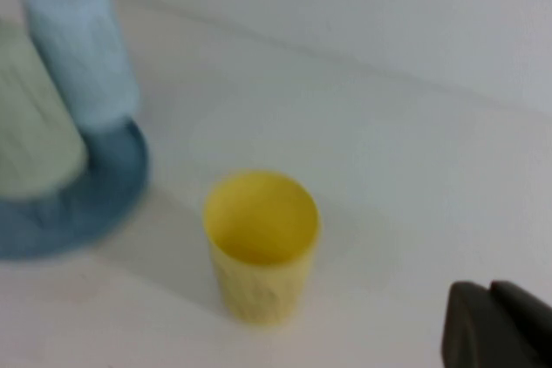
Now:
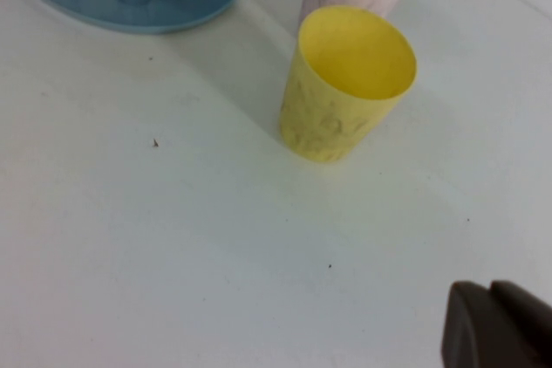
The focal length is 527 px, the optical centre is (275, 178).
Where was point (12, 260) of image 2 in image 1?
out of view
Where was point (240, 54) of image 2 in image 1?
[165, 238]
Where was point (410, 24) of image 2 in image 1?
[318, 149]
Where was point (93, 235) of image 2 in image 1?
out of view
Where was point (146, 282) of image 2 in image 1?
out of view
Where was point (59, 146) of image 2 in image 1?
out of view
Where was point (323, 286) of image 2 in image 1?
out of view
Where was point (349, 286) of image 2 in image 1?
out of view
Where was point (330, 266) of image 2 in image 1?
out of view
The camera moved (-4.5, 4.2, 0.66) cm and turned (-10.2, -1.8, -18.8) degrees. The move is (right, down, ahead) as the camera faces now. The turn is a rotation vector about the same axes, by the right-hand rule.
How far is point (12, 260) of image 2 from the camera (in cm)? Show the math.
In image 1: out of view, so can't triangulate
Estimated depth ~ 29.0 cm
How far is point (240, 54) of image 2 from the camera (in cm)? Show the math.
In image 1: (165, 238)
Lens distortion: small
Corrected for the turn = (165, 238) rotated by (10.2, 1.8, 18.8) degrees = (184, 110)
Shift in x = 184 - 240 = -56 px
Pixels from centre = 184 - 275 = -91 px
Depth = (focal length * move right - pixels from centre * move ahead) / shift = (527 * (-4.5) - (-91) * 0.66) / (-56) = (-2371.5 - (-60.06)) / (-56) = -2311.44 / (-56) = 41.3 cm
